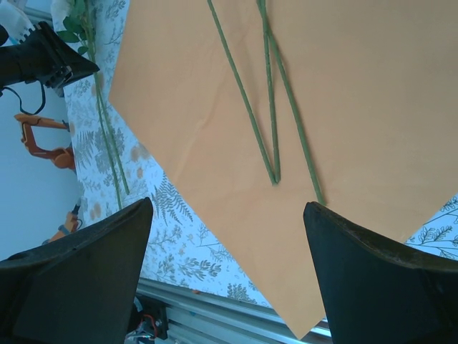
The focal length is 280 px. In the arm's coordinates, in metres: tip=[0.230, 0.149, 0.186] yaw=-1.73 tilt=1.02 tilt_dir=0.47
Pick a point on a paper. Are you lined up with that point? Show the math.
Paper: pixel (373, 69)
Going straight down, the gripper lands at: (351, 177)
Gap right in the image ≈ 0.016 m
Gap up in the image ≈ 0.099 m
Image right, in the arm's axes = (cos(yaw), sin(yaw)) = (cos(-1.73), sin(-1.73)) = (-0.159, -0.987)
Image up, in the arm's axes = (-sin(yaw), cos(yaw)) = (0.987, -0.159)
Move = gap right × image right + gap up × image up = 0.016 × (-0.159, -0.987) + 0.099 × (0.987, -0.159) = (0.095, -0.032) m
Target = tip + move = (0.230, 0.149) + (0.095, -0.032) = (0.325, 0.117) m
Distance to move = √(0.095² + (-0.032)²) = 0.100 m
Lined up (within 0.02 m)? 0.100 ≥ 0.02, so no
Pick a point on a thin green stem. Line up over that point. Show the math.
Thin green stem: pixel (225, 46)
Going straight down, the gripper lands at: (351, 177)
Gap right in the image ≈ -0.162 m
Gap up in the image ≈ 0.155 m
Image right, in the arm's axes = (cos(yaw), sin(yaw)) = (cos(-1.73), sin(-1.73)) = (-0.159, -0.987)
Image up, in the arm's axes = (-sin(yaw), cos(yaw)) = (0.987, -0.159)
Move = gap right × image right + gap up × image up = -0.162 × (-0.159, -0.987) + 0.155 × (0.987, -0.159) = (0.179, 0.135) m
Target = tip + move = (0.230, 0.149) + (0.179, 0.135) = (0.409, 0.284) m
Distance to move = √(0.179² + 0.135²) = 0.224 m
Lined up before moving (within 0.02 m)? 0.224 ≥ 0.02, so no
